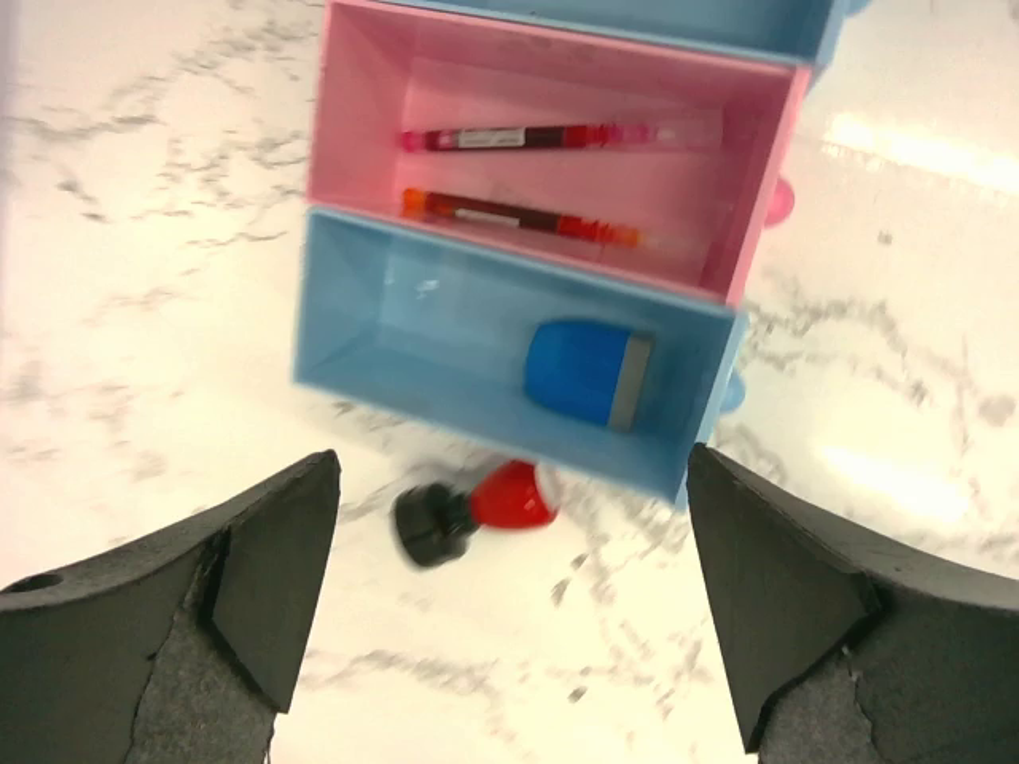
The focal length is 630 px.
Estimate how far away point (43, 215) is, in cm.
36.8
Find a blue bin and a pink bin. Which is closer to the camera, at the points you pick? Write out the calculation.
Blue bin: pixel (414, 327), depth ~ 31.6 cm
Pink bin: pixel (368, 94), depth ~ 26.2 cm
Comparison: 26.2 < 31.6
Closer to the camera: pink bin
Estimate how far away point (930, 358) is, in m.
0.259
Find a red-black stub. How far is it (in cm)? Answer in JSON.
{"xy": [478, 513], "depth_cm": 29.9}
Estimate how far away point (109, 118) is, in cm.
34.2
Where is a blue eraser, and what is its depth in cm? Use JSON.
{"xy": [586, 371], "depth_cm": 27.3}
